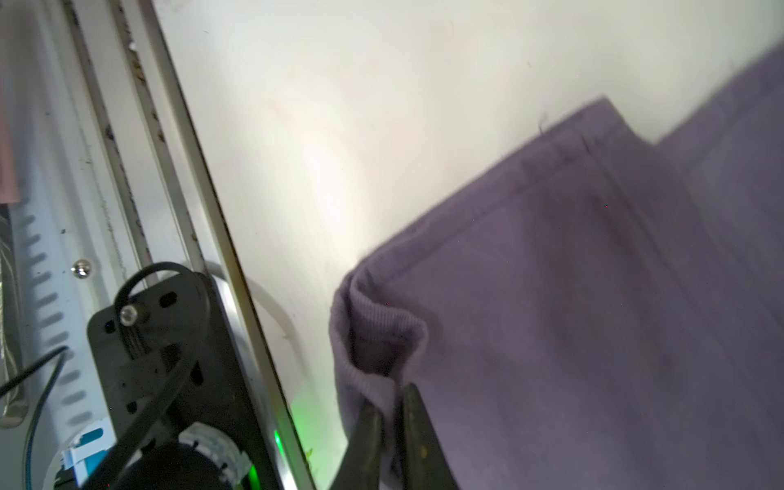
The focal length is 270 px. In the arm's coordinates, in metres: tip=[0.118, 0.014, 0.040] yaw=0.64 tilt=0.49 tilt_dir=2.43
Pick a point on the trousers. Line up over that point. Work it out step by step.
Trousers: at (594, 297)
Where the gripper would land: (390, 395)
Offset right in the image ~ 0.084 m
Offset up in the image ~ 0.027 m
Image right, in the arm's axes = (cos(yaw), sin(yaw)) = (cos(0.64), sin(0.64)) = (0.802, 0.597)
Image up, in the arm's axes = (-sin(yaw), cos(yaw)) = (-0.597, 0.802)
Move = offset right * image right + offset up * image up = 0.084 * (0.802, 0.597) + 0.027 * (-0.597, 0.802) = (0.051, 0.072) m
Goal = tip + move = (0.118, 0.014) + (0.051, 0.072) = (0.169, 0.086) m
Distance to move = sqrt(0.051**2 + 0.072**2) = 0.088 m
Lined up already (within 0.02 m)? 0.088 >= 0.02, so no
